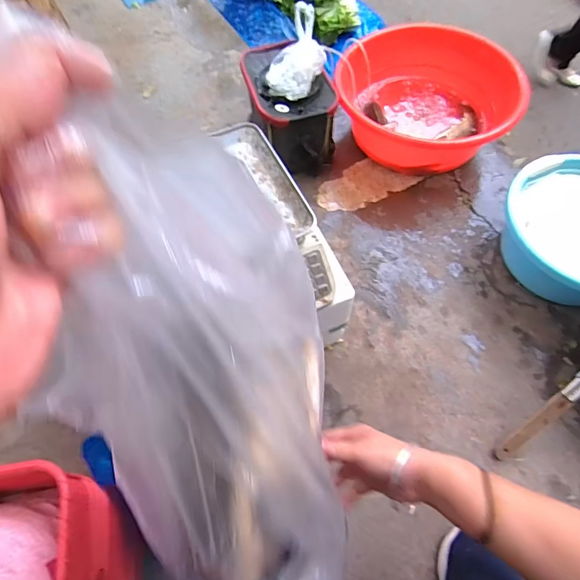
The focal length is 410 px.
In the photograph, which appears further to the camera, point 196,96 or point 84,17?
point 84,17

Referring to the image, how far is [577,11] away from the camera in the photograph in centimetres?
200.7

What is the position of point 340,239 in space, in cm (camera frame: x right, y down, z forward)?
(12.8, -12.8, 102.3)

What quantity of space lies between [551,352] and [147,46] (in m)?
1.512

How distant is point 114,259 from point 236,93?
1.298m

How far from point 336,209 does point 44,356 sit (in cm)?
98.1

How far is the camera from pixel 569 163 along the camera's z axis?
88.9 cm

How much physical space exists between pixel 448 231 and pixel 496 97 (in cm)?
40.2

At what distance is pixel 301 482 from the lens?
0.274 metres

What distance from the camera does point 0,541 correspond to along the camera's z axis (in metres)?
0.458

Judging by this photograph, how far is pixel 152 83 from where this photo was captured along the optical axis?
51.25 inches

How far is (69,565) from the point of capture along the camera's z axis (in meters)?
0.451

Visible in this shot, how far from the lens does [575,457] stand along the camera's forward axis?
77.8cm

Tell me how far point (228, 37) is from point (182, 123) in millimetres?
416

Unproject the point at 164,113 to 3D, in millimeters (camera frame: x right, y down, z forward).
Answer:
(-389, -547, 1256)

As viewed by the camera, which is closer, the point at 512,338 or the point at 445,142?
the point at 512,338

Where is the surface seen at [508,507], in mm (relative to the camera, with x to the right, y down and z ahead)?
(183, 182, 339)

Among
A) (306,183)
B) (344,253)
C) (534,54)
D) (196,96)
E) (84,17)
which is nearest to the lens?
(344,253)

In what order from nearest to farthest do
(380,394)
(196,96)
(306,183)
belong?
(380,394), (306,183), (196,96)

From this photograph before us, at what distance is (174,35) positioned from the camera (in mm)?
1413

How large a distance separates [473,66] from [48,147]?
4.224ft

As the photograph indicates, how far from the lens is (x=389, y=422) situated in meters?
0.820

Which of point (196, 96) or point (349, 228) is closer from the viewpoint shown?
point (349, 228)
